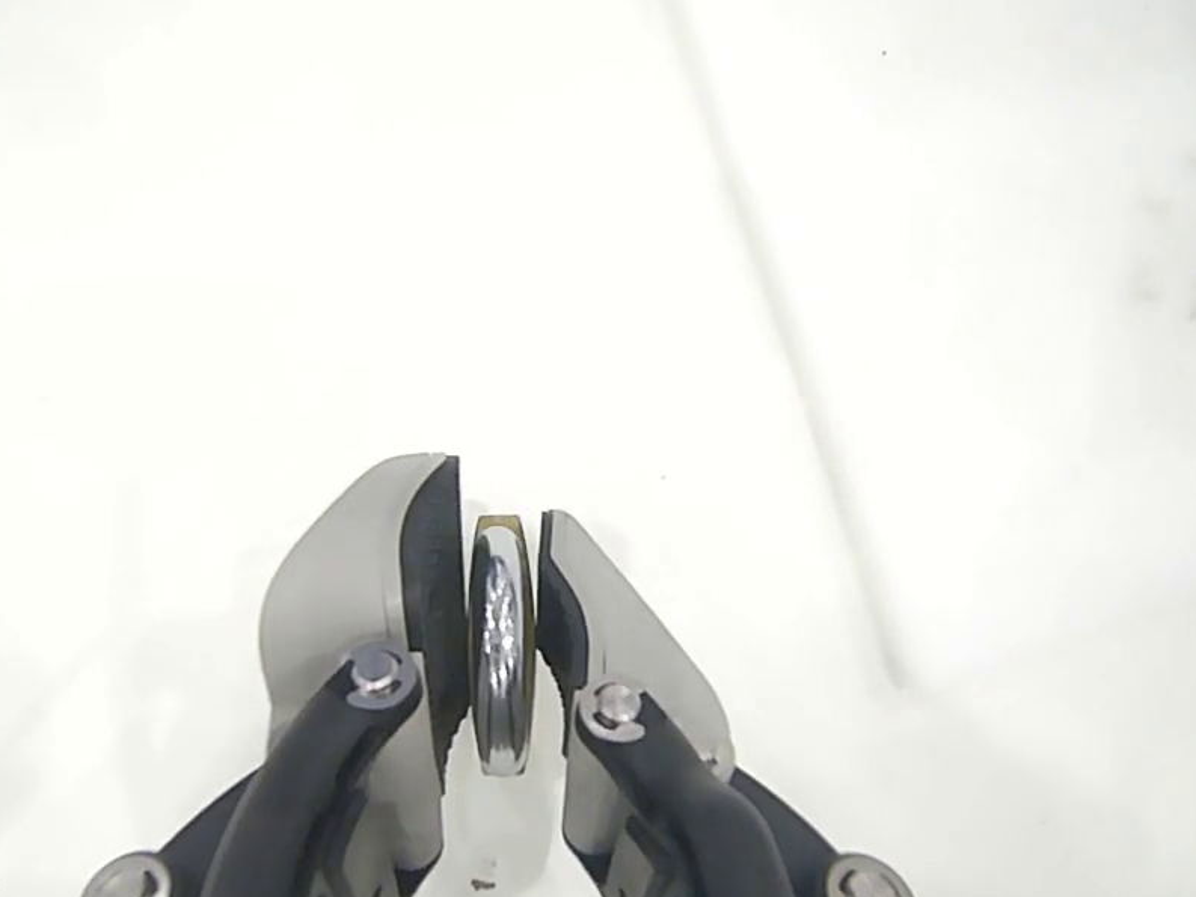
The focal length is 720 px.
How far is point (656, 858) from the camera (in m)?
0.08
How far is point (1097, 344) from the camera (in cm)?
17.1
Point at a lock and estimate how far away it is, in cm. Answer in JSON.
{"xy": [496, 639], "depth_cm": 10.6}
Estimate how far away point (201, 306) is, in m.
0.16
